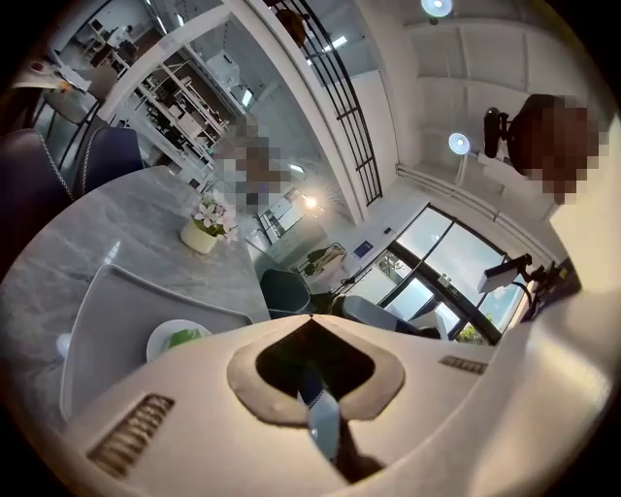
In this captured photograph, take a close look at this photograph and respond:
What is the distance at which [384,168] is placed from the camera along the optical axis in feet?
12.65

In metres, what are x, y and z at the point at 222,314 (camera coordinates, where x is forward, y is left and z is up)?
(0.344, 0.234, -0.188)

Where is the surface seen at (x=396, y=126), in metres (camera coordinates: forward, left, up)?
(3.017, -2.393, 3.271)

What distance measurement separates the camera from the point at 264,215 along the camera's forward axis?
6.31 m

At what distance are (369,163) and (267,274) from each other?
3861 mm

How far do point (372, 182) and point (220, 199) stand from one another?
438.2 centimetres

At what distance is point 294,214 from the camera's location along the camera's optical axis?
5.75 m

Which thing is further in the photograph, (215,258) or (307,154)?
(307,154)

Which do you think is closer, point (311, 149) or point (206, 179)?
point (206, 179)

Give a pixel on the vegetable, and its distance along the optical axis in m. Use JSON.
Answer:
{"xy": [187, 336], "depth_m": 0.177}

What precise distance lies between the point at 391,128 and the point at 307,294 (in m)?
4.79

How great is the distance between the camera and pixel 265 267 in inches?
143.43

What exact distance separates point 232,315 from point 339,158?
323.8 centimetres

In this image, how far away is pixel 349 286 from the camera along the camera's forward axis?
3.72 m

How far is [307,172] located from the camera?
4667mm

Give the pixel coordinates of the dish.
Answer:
[164,340]

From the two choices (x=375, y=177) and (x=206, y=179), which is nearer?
(x=206, y=179)

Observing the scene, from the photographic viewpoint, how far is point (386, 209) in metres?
4.09

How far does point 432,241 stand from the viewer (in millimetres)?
3249
